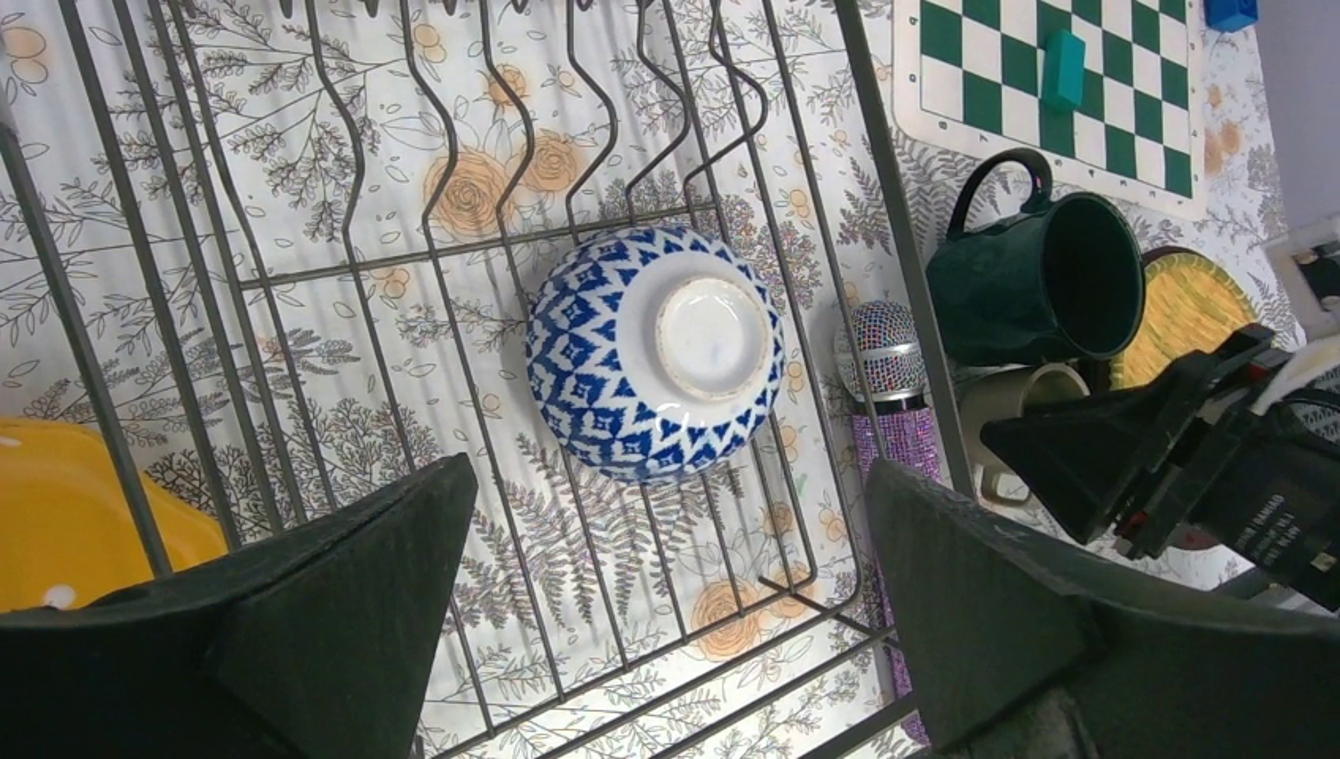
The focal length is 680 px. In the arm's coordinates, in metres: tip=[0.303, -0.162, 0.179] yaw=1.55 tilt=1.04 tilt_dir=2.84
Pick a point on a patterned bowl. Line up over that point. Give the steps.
Patterned bowl: pixel (653, 336)
Going straight down, the gripper lands at: (500, 464)
Error right in the picture ≈ 0.039 m
Error up in the picture ≈ 0.048 m
Picture right, in the arm's axes = (cos(yaw), sin(yaw)) = (cos(1.55), sin(1.55)) = (0.021, 1.000)
Picture up, in the arm's axes = (-sin(yaw), cos(yaw)) = (-1.000, 0.021)
Move = error right * picture right + error up * picture up = 0.039 * (0.021, 1.000) + 0.048 * (-1.000, 0.021) = (-0.047, 0.040) m
Target = tip + move = (0.303, -0.162) + (-0.047, 0.040) = (0.256, -0.122) m
Distance to move = sqrt((-0.047)^2 + 0.040^2) = 0.062 m
Lined up to begin with (within 0.02 m)? 0.062 >= 0.02, so no
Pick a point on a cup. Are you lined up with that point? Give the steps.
Cup: pixel (1007, 391)
Going straight down, the gripper lands at: (500, 464)
Error right in the picture ≈ 0.273 m
Error up in the picture ≈ 0.042 m
Picture right, in the arm's axes = (cos(yaw), sin(yaw)) = (cos(1.55), sin(1.55)) = (0.021, 1.000)
Picture up, in the arm's axes = (-sin(yaw), cos(yaw)) = (-1.000, 0.021)
Move = error right * picture right + error up * picture up = 0.273 * (0.021, 1.000) + 0.042 * (-1.000, 0.021) = (-0.036, 0.274) m
Target = tip + move = (0.303, -0.162) + (-0.036, 0.274) = (0.267, 0.112) m
Distance to move = sqrt((-0.036)^2 + 0.274^2) = 0.276 m
Lined up (within 0.02 m)? 0.276 >= 0.02, so no
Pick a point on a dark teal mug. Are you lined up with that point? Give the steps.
Dark teal mug: pixel (1035, 277)
Going straight down, the gripper lands at: (500, 464)
Error right in the picture ≈ 0.243 m
Error up in the picture ≈ 0.093 m
Picture right, in the arm's axes = (cos(yaw), sin(yaw)) = (cos(1.55), sin(1.55)) = (0.021, 1.000)
Picture up, in the arm's axes = (-sin(yaw), cos(yaw)) = (-1.000, 0.021)
Move = error right * picture right + error up * picture up = 0.243 * (0.021, 1.000) + 0.093 * (-1.000, 0.021) = (-0.088, 0.245) m
Target = tip + move = (0.303, -0.162) + (-0.088, 0.245) = (0.215, 0.083) m
Distance to move = sqrt((-0.088)^2 + 0.245^2) = 0.260 m
Lined up (within 0.02 m)? 0.260 >= 0.02, so no
